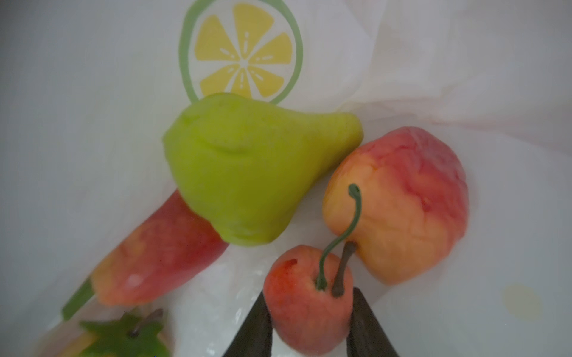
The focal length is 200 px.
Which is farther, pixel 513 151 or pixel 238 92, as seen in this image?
pixel 238 92

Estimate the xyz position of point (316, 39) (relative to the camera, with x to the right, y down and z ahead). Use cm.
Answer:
(1.3, -9.3, 13.9)

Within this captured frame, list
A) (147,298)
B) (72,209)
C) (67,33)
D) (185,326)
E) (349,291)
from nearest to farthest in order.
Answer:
1. (349,291)
2. (147,298)
3. (185,326)
4. (72,209)
5. (67,33)

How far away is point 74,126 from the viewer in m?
0.170

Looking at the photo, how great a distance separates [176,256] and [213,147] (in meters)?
0.064

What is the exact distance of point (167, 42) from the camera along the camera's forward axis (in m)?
0.162

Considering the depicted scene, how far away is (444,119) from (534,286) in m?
0.086

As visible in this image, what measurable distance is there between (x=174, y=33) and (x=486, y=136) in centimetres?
22.7

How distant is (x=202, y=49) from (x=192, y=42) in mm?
12

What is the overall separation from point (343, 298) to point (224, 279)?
0.080 m

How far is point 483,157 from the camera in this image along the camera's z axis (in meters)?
0.105

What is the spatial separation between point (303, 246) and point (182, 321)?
97 millimetres

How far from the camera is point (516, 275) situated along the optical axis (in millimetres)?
94

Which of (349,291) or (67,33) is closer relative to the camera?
(349,291)

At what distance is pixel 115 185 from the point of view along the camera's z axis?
5.89 inches

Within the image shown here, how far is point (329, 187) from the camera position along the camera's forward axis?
90mm

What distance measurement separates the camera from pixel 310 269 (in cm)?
7.6

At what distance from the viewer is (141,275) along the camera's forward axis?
0.090 m

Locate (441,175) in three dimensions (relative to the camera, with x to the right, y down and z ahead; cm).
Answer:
(5.7, -0.3, 8.0)

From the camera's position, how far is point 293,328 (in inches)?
2.81

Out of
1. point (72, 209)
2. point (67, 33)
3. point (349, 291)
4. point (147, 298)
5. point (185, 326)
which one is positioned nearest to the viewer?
point (349, 291)

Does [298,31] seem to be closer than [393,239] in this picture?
No

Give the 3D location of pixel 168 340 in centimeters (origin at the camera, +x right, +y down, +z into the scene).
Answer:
(-7.9, 9.0, 12.1)
